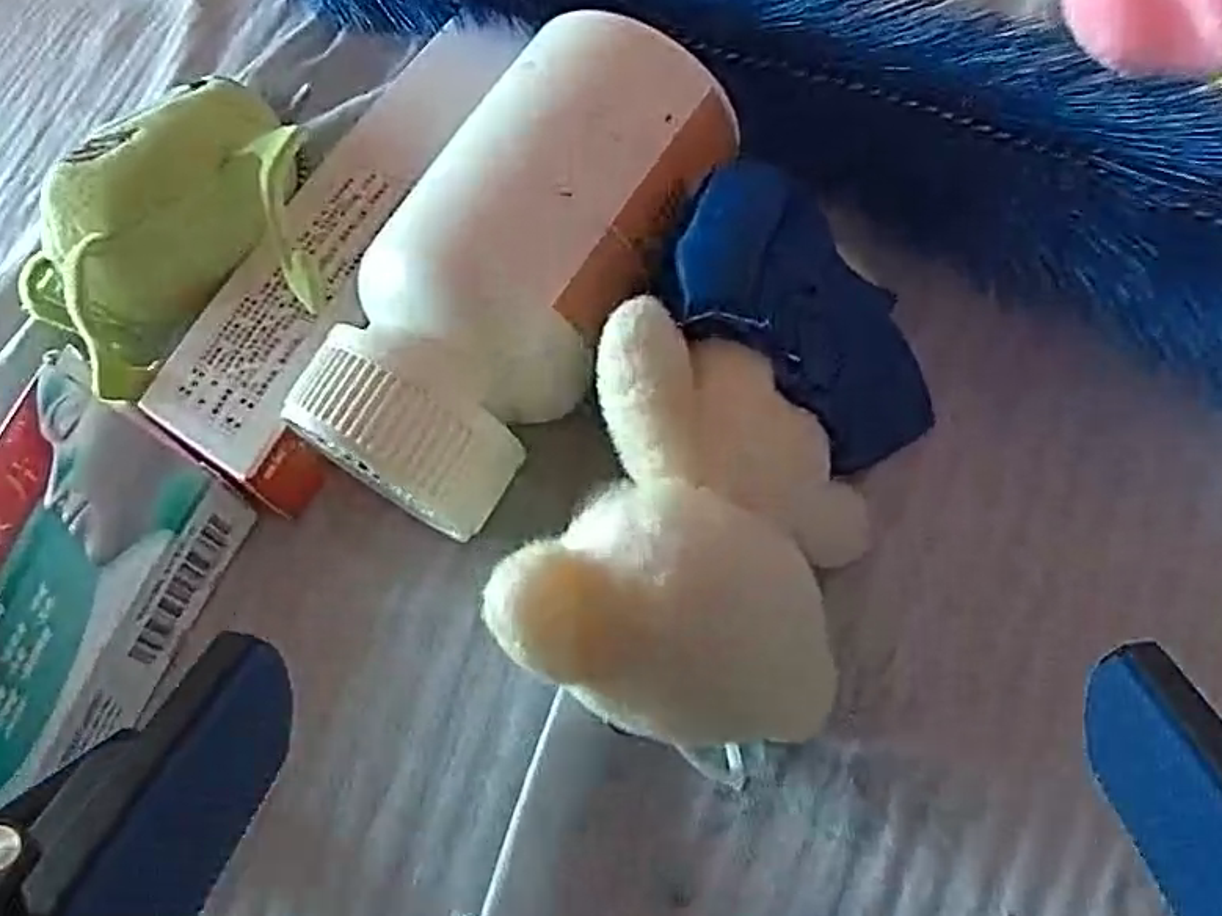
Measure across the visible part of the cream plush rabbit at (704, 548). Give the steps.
Physical span ≈ 6.1 cm
Edge pixels: (622, 728), (777, 390)
Span in the image = sqrt((777 - 622)^2 + (728 - 390)^2) = 372 px
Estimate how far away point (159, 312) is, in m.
0.20
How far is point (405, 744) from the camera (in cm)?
17.5
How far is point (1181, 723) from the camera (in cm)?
8.8
